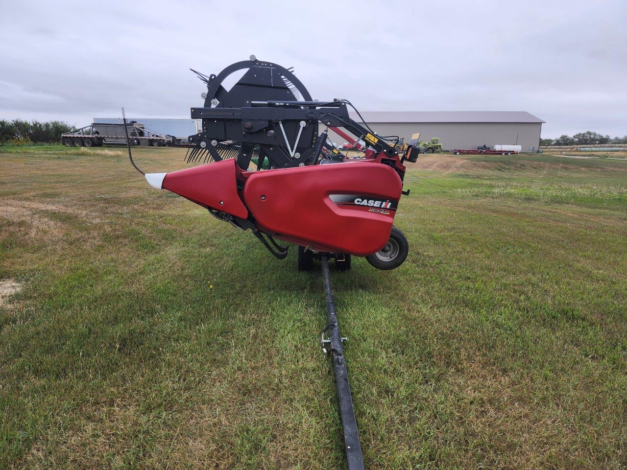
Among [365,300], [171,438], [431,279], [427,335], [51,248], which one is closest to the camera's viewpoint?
[171,438]

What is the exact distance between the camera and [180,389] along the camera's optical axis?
7.16 ft

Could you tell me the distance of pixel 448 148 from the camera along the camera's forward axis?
47906mm

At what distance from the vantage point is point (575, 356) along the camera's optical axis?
2580 millimetres

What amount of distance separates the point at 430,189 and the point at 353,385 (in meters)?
11.3

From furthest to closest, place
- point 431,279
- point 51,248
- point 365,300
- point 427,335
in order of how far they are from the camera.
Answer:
point 51,248 > point 431,279 > point 365,300 > point 427,335

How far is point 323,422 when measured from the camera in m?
1.95

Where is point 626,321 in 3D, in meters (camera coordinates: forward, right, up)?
(3.14, 2.83, -0.78)

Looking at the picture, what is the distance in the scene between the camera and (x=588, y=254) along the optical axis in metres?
5.15

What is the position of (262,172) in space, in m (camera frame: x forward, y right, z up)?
(2.96, -0.43, 0.53)

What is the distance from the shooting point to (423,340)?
108 inches

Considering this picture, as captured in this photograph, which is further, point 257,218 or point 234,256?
point 234,256

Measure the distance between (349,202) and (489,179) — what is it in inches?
659

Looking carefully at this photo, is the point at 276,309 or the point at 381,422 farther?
the point at 276,309

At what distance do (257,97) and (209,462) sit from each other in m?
4.29

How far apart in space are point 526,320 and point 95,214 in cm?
739

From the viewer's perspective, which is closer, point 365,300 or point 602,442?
point 602,442

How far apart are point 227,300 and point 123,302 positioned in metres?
0.94

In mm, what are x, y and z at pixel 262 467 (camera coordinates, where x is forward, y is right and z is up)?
(1709, -249, -1143)

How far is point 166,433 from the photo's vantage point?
1870 mm

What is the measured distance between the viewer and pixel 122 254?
4664 mm

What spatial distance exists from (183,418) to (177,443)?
0.52ft

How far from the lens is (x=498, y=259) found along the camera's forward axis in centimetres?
482
